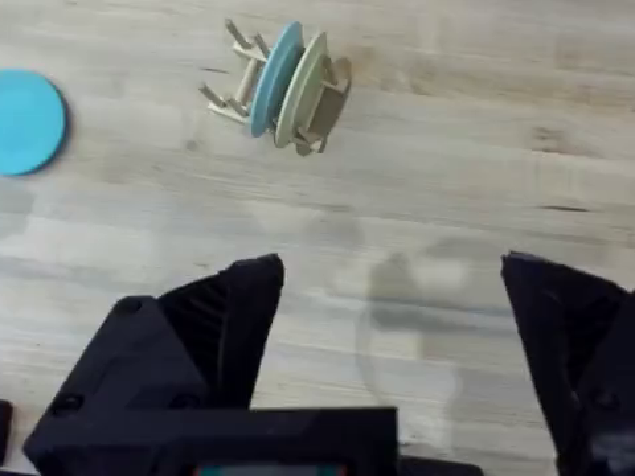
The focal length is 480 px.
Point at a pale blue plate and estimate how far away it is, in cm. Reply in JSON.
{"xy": [11, 107], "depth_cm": 52.3}
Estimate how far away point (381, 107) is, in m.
0.521
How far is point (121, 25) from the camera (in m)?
0.529
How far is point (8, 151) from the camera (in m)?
0.520
